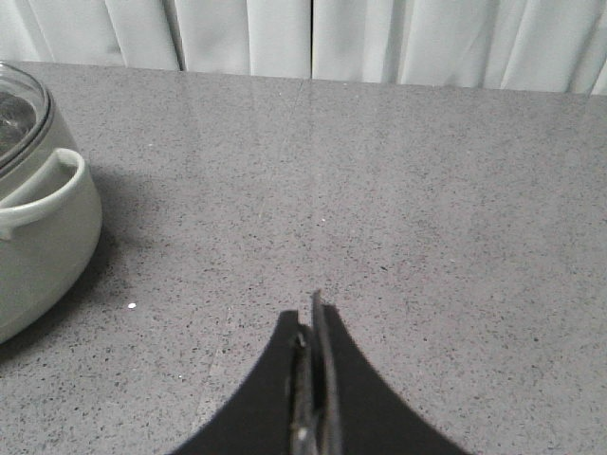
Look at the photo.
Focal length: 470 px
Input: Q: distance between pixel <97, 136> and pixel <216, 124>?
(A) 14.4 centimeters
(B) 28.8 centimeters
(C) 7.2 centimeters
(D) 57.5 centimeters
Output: (A)
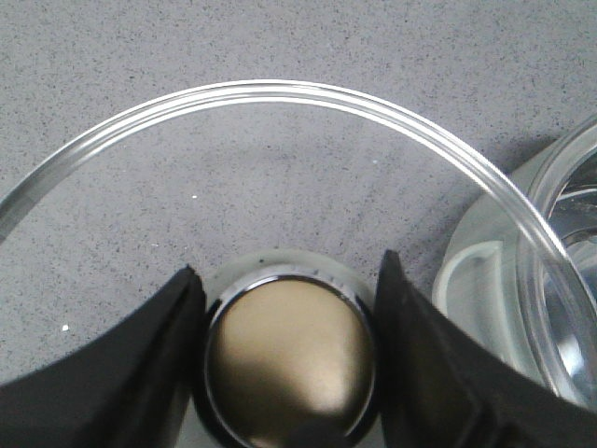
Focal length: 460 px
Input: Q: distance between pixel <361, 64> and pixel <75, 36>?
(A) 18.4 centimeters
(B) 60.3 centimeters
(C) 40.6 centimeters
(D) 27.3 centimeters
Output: (D)
